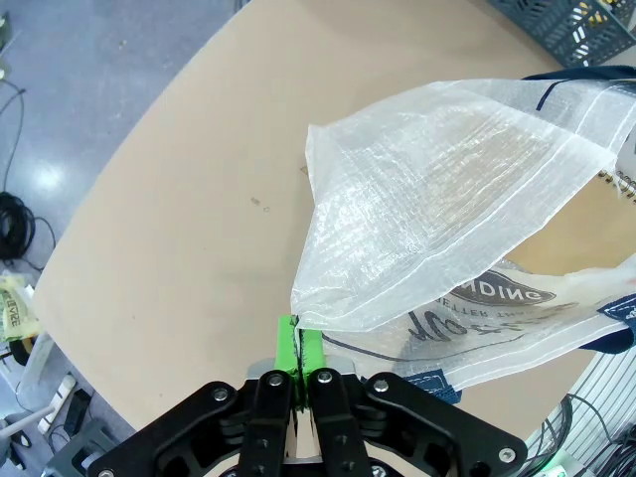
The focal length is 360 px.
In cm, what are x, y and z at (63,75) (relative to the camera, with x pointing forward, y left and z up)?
(130.5, 124.6, 82.1)

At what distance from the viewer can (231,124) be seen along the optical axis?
13.93 inches

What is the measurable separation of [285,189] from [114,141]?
1283 mm

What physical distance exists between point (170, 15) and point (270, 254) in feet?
4.839

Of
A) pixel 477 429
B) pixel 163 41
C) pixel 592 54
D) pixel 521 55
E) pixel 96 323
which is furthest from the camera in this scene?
pixel 163 41

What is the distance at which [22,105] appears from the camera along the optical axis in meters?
1.330

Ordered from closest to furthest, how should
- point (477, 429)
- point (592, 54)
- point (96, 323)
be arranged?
point (477, 429), point (592, 54), point (96, 323)

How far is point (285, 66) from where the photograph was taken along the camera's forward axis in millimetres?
349

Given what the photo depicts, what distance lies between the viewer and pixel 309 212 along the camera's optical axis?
351mm

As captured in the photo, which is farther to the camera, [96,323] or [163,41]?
[163,41]

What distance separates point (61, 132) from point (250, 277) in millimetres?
1565

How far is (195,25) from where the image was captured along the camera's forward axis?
1.246 m

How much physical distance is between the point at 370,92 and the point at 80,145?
1.474 m

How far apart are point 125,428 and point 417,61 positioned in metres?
1.735

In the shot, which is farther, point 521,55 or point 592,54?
point 521,55

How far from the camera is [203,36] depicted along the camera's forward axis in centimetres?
124.3

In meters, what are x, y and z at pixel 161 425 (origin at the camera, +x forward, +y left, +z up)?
(0.083, 0.043, -0.050)

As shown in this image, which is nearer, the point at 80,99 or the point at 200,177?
the point at 200,177

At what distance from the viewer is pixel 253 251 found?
1.166ft

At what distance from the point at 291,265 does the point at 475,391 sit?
240mm

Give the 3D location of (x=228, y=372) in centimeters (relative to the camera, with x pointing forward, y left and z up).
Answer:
(36.0, 9.6, -13.8)

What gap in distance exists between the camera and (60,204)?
131.4 cm

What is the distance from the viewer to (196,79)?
1.164ft
